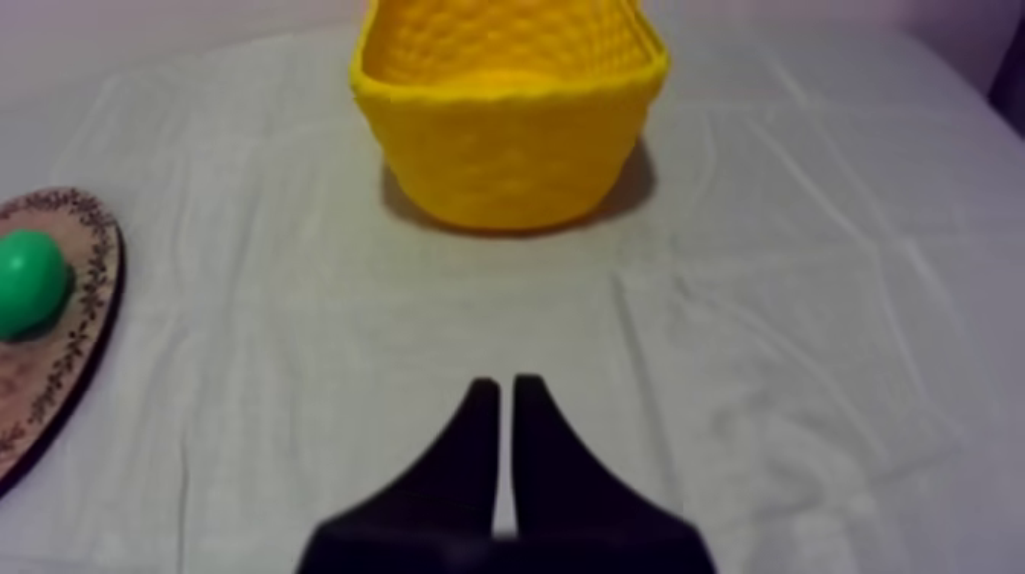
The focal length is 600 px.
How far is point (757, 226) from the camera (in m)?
0.369
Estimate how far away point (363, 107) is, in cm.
29.4
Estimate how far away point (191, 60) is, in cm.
53.0
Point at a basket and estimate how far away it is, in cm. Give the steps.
Position in the image: (511, 145)
Edge pixels: (365, 116), (645, 116)
Apparent span = 645 - 365 = 280 px
Physical span: about 15.2 cm
Depth = focal length * physical span / apparent span = 600 * 15.2 / 280 = 32.6 cm
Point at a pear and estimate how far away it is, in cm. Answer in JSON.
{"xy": [29, 281], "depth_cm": 27.4}
